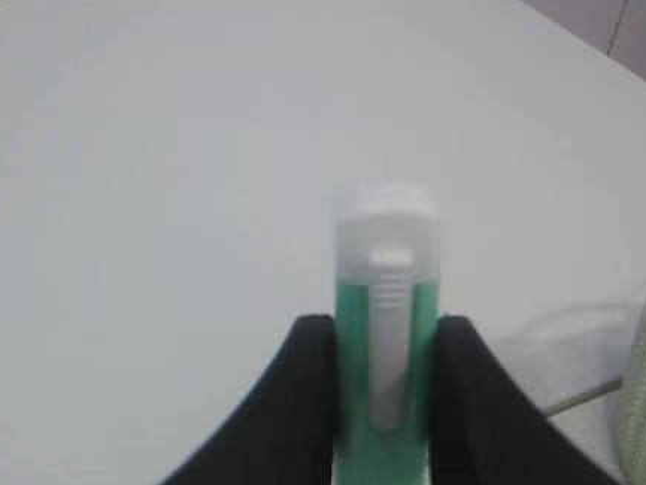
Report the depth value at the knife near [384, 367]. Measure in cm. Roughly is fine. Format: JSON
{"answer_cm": 11}
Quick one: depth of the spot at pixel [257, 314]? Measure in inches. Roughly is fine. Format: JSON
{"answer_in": 16}
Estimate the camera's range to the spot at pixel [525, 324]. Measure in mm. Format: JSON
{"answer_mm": 430}
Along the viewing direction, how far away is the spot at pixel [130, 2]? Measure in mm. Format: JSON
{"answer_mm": 717}
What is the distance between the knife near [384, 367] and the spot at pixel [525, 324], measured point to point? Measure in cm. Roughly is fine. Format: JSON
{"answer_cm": 34}
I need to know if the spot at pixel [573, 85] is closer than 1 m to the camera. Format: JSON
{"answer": true}
